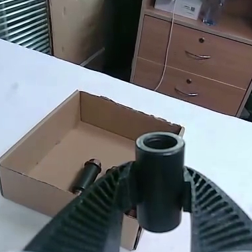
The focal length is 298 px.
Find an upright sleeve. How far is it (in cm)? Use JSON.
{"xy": [160, 162], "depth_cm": 12.8}
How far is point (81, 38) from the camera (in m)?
1.885
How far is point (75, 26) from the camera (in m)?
1.759
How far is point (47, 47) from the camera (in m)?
1.548
